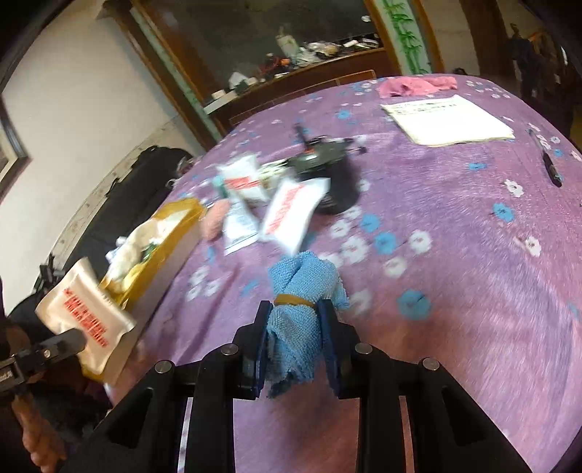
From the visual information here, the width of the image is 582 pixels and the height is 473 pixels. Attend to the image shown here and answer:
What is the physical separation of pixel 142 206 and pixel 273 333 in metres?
1.379

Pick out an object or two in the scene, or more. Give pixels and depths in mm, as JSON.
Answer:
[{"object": "rolled blue cloth", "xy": [302, 291], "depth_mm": 124}]

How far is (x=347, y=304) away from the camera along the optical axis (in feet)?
0.478

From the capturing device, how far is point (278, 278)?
13.5cm

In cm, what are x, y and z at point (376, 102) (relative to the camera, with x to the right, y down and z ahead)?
(17.1, -30.7, 37.3)

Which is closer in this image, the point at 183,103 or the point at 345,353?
the point at 345,353

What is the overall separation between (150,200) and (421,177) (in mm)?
1396

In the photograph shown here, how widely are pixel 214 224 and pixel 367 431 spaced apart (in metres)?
0.274

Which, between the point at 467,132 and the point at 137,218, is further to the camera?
the point at 137,218

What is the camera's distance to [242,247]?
0.242 m

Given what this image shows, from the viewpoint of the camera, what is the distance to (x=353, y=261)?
6.82 inches

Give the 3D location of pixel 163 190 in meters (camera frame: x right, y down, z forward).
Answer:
(-0.813, -0.373, 1.198)

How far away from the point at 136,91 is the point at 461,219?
6.852ft

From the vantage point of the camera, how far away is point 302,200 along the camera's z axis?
0.635 feet

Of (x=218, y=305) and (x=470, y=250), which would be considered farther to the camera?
(x=218, y=305)

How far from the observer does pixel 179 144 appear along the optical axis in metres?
1.549

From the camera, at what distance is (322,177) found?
189 millimetres

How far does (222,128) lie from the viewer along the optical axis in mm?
1370
